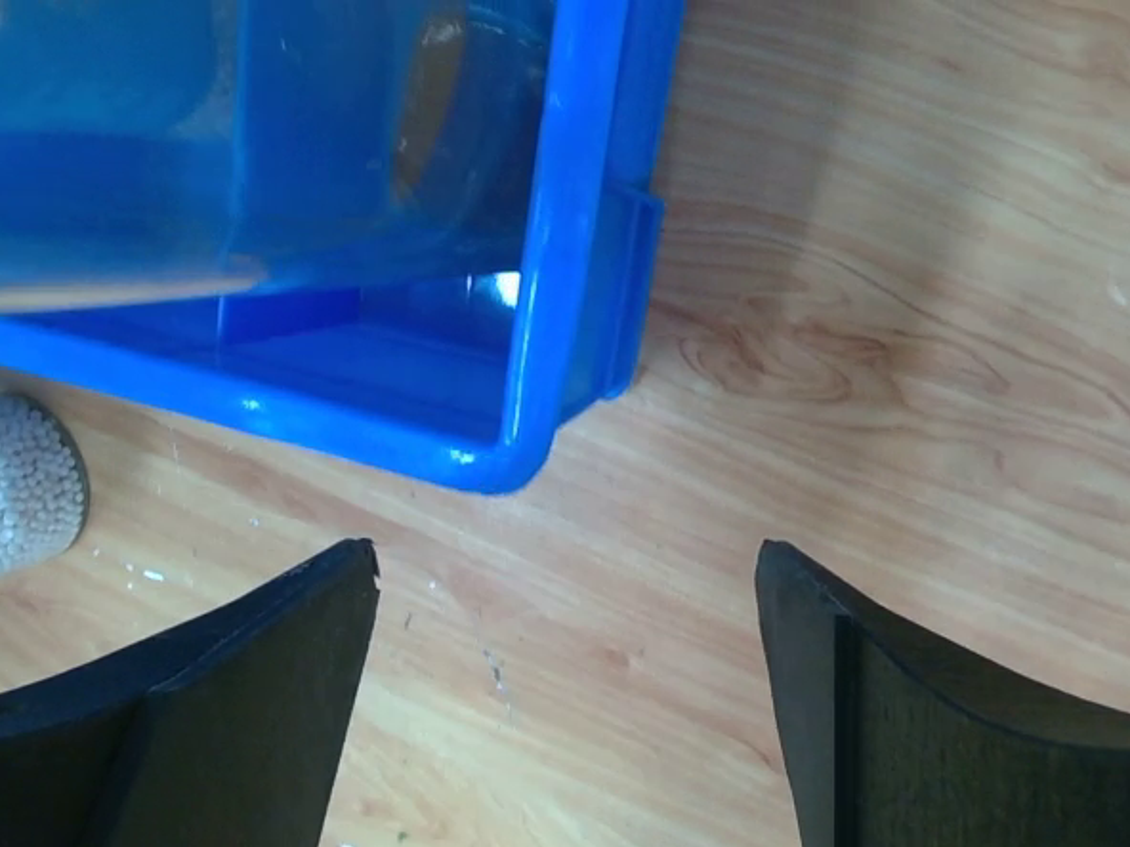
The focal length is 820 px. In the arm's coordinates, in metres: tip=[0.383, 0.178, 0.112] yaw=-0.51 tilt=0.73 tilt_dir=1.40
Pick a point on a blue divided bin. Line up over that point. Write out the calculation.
Blue divided bin: pixel (438, 325)
Going straight down, the gripper lands at: (665, 465)
Error right in the picture ≈ -0.067 m
Error up in the picture ≈ 0.039 m
Picture right, in the arm's axes = (cos(yaw), sin(yaw)) = (cos(-0.51), sin(-0.51)) = (0.873, -0.488)
Picture up, in the arm's axes = (-sin(yaw), cos(yaw)) = (0.488, 0.873)
Move = error right · picture right + error up · picture up = -0.067 · (0.873, -0.488) + 0.039 · (0.488, 0.873) = (-0.039, 0.067) m
Target = tip + move = (0.383, 0.178) + (-0.039, 0.067) = (0.344, 0.245) m
Length of the move = √((-0.039)² + 0.067²) = 0.078 m
Lined up to begin with (within 0.02 m)? 0.078 ≥ 0.02, so no
